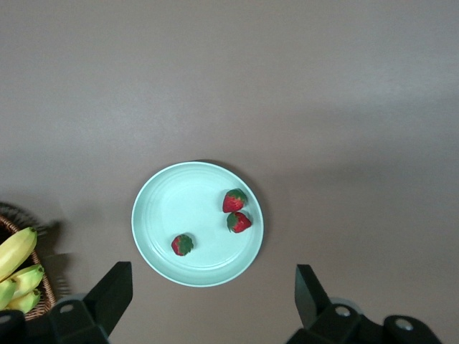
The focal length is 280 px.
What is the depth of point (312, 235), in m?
0.434
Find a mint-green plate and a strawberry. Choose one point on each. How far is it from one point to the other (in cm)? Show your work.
Mint-green plate: pixel (181, 200), depth ≈ 42.8 cm
Strawberry: pixel (234, 201), depth ≈ 39.6 cm
Gap across the image ≈ 8.2 cm
Depth gap = 42.8 - 39.6 = 3.2 cm
Total distance = √(gap across the image² + depth gap²) = √(8.2² + 3.2²) = 8.8 cm
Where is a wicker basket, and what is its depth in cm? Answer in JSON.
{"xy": [8, 228], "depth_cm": 42.7}
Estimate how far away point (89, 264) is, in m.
0.465
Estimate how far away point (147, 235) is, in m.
0.432
